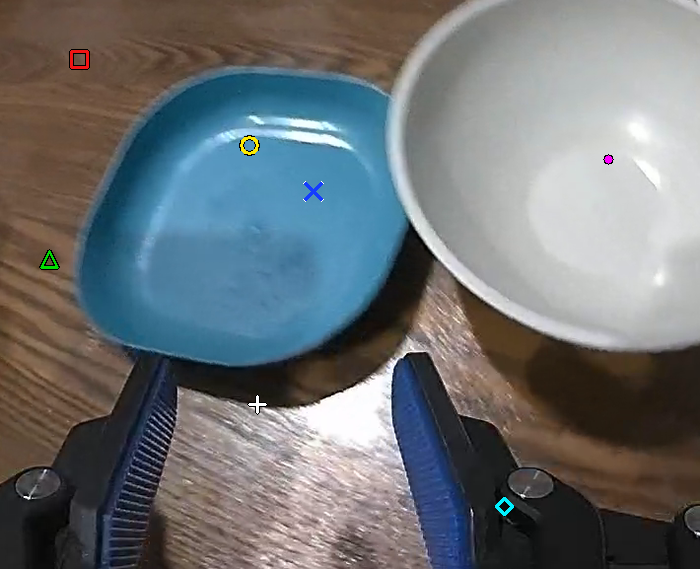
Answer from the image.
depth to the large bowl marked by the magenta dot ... 219 mm
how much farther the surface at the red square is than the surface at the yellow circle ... 76 mm
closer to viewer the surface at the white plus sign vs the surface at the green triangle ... The surface at the white plus sign
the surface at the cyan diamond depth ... 82 mm
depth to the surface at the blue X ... 245 mm
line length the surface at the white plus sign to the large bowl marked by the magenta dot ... 162 mm
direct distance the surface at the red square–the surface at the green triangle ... 148 mm
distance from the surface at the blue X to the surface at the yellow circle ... 40 mm
